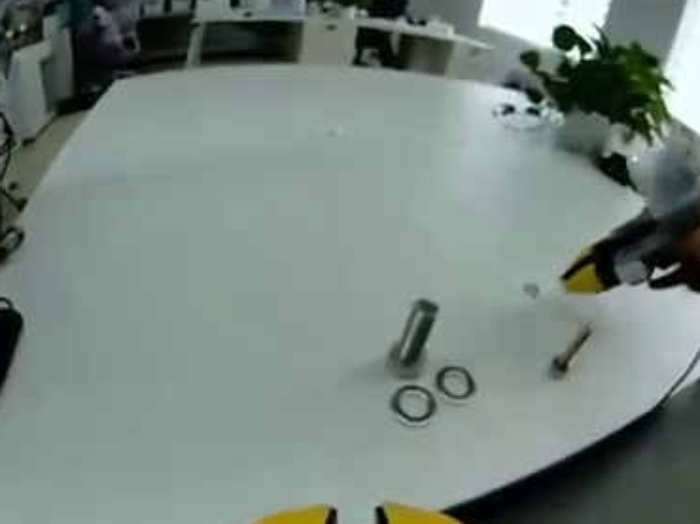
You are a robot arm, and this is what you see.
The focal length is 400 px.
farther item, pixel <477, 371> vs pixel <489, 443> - pixel <477, 371>
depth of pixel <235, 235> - 0.43 m
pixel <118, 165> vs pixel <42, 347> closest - pixel <42, 347>
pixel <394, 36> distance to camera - 3.30 m
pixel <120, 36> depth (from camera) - 3.09 m
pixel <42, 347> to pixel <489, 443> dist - 0.40 m
